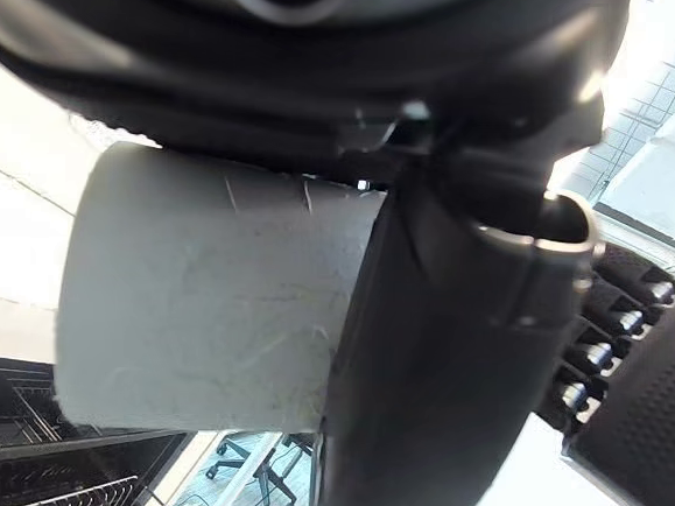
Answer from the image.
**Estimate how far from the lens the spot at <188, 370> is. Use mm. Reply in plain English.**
The distance from the camera to the spot at <188, 370> is 72 millimeters.

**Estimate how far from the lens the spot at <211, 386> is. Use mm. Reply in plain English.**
The distance from the camera to the spot at <211, 386> is 74 millimeters.

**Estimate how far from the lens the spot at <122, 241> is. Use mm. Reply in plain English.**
The distance from the camera to the spot at <122, 241> is 70 millimeters.

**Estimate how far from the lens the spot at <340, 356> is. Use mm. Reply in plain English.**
The distance from the camera to the spot at <340, 356> is 73 millimeters.

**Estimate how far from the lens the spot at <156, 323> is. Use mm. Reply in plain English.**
The distance from the camera to the spot at <156, 323> is 71 millimeters.

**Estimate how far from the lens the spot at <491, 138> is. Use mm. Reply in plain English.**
The distance from the camera to the spot at <491, 138> is 54 millimeters.

